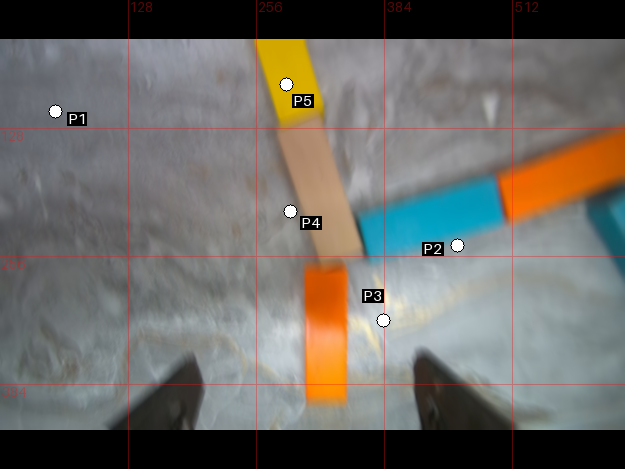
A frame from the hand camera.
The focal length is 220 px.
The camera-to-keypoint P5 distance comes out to 13 cm.
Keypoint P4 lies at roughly 15 cm from the camera.
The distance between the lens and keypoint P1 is 15 cm.
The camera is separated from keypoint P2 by 15 cm.
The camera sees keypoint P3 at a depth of 16 cm.
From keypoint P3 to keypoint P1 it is 27 cm.
